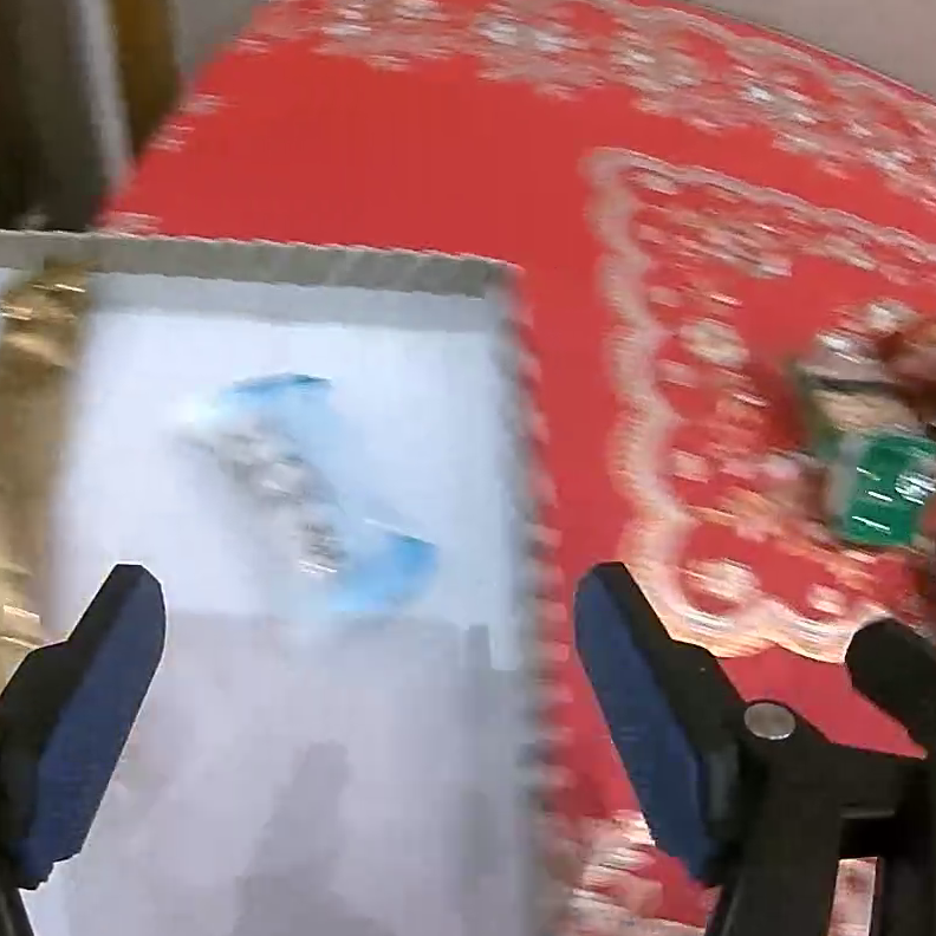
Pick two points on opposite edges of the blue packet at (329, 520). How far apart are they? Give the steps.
Physical size ≈ 8.3 cm
Edge pixels: (250, 379), (381, 613)
Size in pixels = √((381 − 250)² + (613 − 379)²) = 268 px
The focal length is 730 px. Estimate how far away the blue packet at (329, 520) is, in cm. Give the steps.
Distance from the camera = focal length × physical size ÷ size in pixels = 730 × 8.3 ÷ 268 = 22.6 cm
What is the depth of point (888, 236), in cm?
37.1
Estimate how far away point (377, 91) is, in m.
0.390
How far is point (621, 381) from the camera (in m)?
0.274
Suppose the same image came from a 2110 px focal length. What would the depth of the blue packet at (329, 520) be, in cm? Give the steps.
Distance from the camera = focal length × physical size ÷ size in pixels = 2110 × 8.3 ÷ 268 = 65.3 cm
